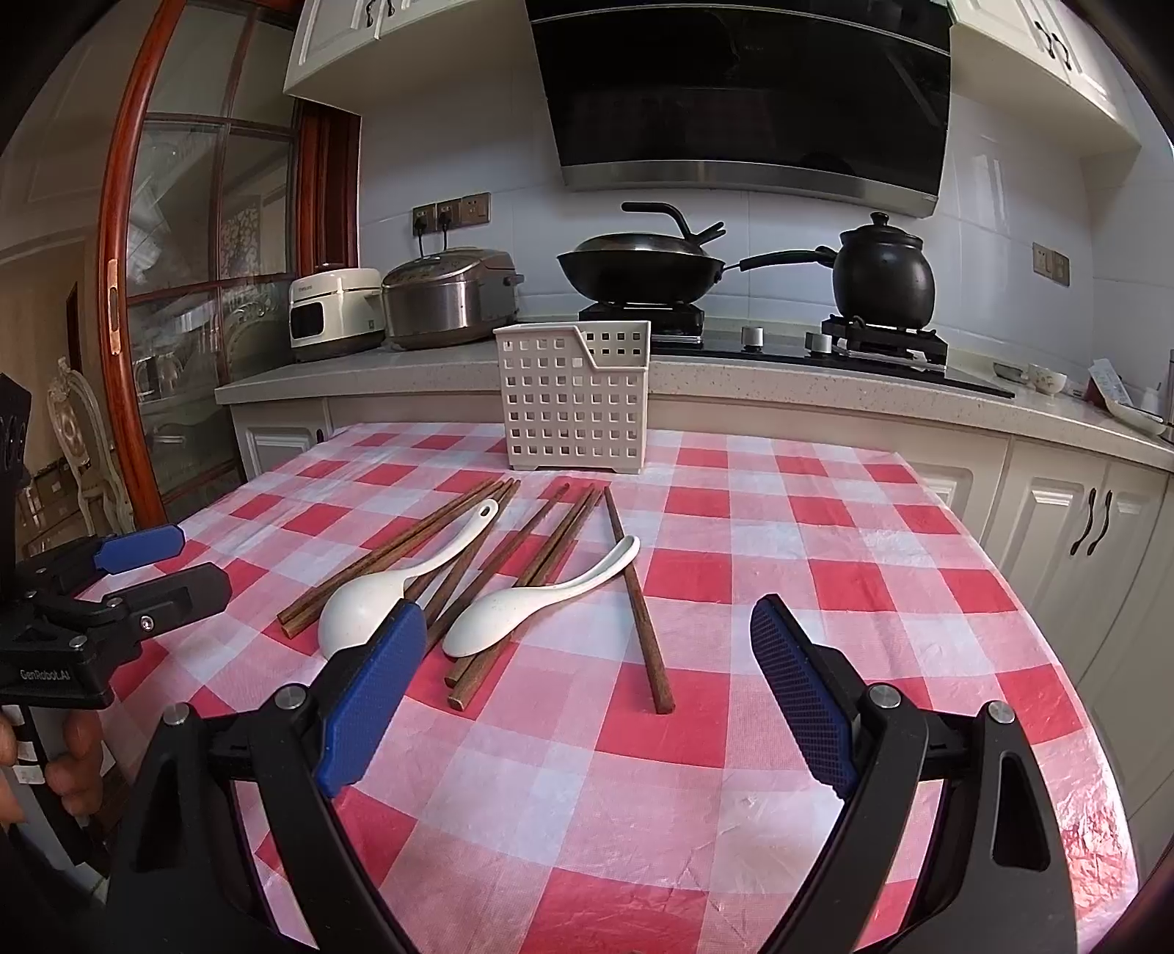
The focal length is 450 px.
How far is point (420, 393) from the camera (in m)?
0.653
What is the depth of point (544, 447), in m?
0.459
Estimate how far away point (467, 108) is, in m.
0.927
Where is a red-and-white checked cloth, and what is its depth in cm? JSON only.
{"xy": [552, 816], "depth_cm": 14.1}
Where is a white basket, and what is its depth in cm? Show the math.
Pixel: (572, 379)
Opposite edges: (572, 322), (572, 467)
Apparent size = 467 − 322 = 145 px
Actual size ≈ 14.6 cm
Distance from the camera = focal length × actual size ÷ apparent size = 450 × 14.6 ÷ 145 = 45.3 cm
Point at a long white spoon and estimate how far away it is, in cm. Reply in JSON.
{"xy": [495, 614], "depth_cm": 22.8}
